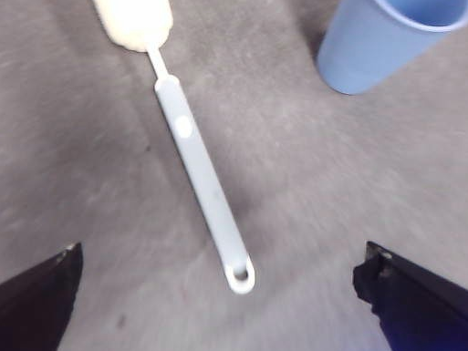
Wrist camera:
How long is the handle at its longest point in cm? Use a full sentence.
The estimate for the length of the handle is 17.0 cm.

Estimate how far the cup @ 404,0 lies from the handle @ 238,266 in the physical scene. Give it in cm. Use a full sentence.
The distance from the handle @ 238,266 to the cup @ 404,0 is 23.5 cm.

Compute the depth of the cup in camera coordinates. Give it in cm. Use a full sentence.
The camera depth at the cup is 31.4 cm.

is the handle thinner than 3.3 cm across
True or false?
true

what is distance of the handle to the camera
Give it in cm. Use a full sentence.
The handle sits 29.6 cm from the camera.

